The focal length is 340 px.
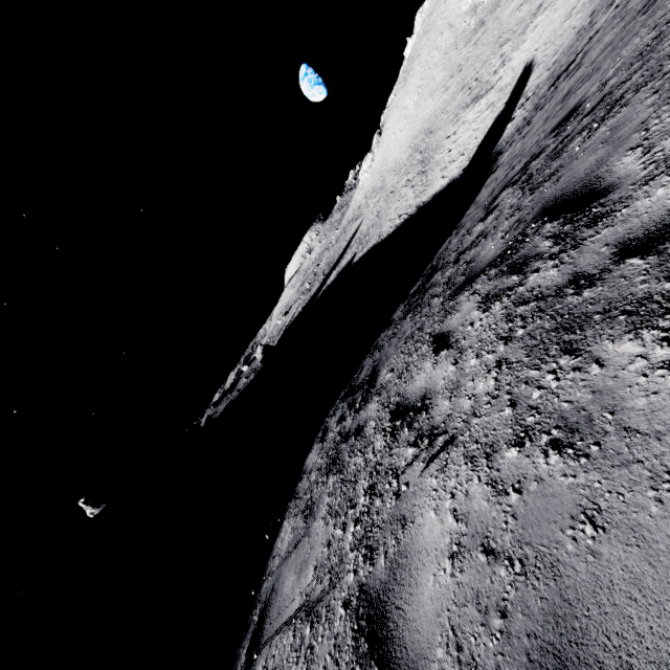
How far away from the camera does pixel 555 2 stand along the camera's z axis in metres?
24.7

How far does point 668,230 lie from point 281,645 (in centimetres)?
464

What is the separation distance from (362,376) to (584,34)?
19254mm

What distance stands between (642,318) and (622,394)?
49cm

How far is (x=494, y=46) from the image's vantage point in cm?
3459

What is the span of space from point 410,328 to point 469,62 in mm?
51572

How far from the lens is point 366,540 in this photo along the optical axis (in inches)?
120

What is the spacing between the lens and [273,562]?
499cm

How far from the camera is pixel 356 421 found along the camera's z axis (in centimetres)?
574

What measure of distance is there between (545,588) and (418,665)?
872 millimetres

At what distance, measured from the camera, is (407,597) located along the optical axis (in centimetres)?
215

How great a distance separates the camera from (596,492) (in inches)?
59.3

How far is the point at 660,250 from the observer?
79.4 inches

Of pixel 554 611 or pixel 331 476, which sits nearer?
pixel 554 611

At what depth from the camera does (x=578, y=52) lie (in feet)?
43.5

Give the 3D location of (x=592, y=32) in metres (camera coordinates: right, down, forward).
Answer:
(9.90, -11.63, 12.90)

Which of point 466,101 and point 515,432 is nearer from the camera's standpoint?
point 515,432

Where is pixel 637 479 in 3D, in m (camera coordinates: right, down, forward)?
(1.26, 0.60, 1.40)

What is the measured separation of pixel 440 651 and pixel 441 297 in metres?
4.83

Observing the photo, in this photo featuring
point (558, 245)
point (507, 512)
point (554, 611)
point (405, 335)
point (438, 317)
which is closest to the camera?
point (554, 611)

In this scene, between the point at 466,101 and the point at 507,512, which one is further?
the point at 466,101

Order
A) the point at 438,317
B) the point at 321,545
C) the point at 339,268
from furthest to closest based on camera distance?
the point at 339,268, the point at 438,317, the point at 321,545

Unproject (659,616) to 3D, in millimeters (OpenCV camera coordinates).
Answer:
(1068, 927, 1104)
